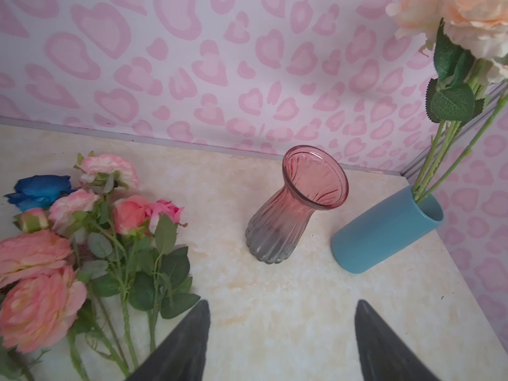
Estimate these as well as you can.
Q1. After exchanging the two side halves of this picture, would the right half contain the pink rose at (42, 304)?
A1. yes

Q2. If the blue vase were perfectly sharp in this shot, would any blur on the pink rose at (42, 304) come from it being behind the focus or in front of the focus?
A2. in front of the focus

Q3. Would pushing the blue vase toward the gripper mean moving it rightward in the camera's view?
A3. no

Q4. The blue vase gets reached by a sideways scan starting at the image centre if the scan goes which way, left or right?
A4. right

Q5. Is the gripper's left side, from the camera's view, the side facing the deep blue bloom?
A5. yes

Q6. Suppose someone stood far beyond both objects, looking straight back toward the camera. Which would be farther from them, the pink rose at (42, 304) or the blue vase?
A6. the pink rose

